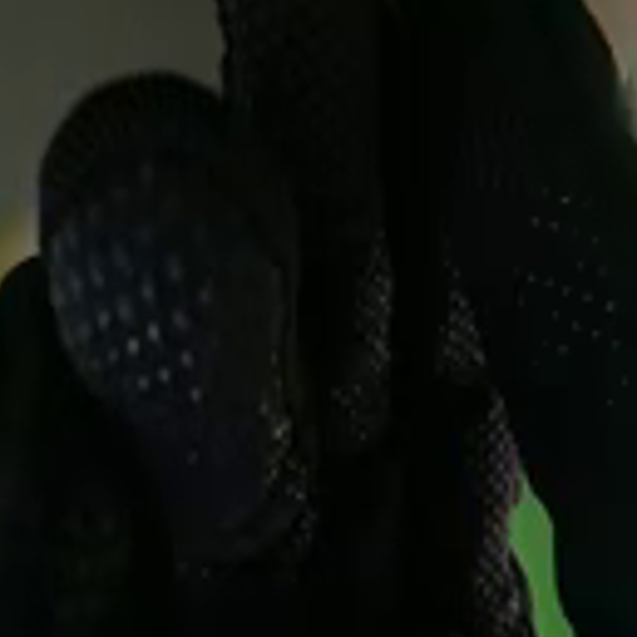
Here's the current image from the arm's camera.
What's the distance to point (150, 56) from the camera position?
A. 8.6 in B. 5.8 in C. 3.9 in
A
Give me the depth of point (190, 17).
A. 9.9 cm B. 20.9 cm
B
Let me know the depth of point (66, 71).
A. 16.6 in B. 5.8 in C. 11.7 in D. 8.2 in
D
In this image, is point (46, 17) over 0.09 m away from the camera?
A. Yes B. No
A
